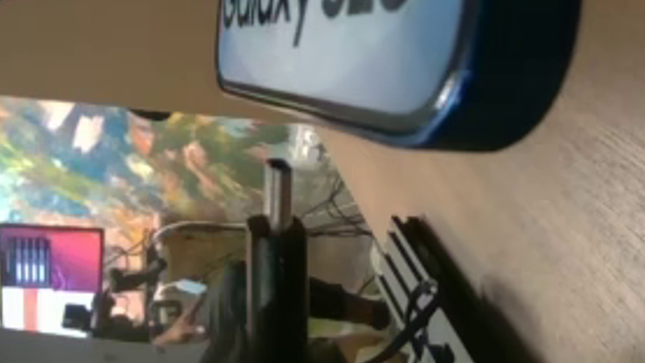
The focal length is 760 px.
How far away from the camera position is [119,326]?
7.169ft

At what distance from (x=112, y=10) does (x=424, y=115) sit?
801 millimetres

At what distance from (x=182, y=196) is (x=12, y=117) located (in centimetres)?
61.3

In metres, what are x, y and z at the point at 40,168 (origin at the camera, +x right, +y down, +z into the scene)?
(-0.919, -0.043, 2.433)

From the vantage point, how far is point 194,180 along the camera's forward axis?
258.8cm

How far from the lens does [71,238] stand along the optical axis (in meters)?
2.38

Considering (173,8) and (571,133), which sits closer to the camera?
(571,133)

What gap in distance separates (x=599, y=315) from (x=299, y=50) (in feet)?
1.15

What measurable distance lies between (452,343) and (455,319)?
0.62 inches

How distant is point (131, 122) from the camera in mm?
2468

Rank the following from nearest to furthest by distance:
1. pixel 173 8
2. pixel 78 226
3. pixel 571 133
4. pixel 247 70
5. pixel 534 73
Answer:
pixel 534 73
pixel 247 70
pixel 571 133
pixel 173 8
pixel 78 226

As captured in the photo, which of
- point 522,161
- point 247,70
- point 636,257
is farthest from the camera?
point 522,161

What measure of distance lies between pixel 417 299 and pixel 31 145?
2132mm

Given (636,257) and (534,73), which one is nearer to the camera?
(534,73)

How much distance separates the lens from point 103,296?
7.612 ft

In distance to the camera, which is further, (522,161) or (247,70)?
(522,161)

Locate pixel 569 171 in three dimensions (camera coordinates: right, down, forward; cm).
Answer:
(13.1, -0.6, 41.0)

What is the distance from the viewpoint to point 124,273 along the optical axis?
236.7cm

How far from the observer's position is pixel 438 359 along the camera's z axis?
489 mm

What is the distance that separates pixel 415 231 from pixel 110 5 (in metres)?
0.43

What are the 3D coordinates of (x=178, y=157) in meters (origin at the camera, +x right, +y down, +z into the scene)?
(-0.491, -0.086, 2.549)

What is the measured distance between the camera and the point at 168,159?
254.0 cm

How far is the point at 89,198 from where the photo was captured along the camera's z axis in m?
2.51
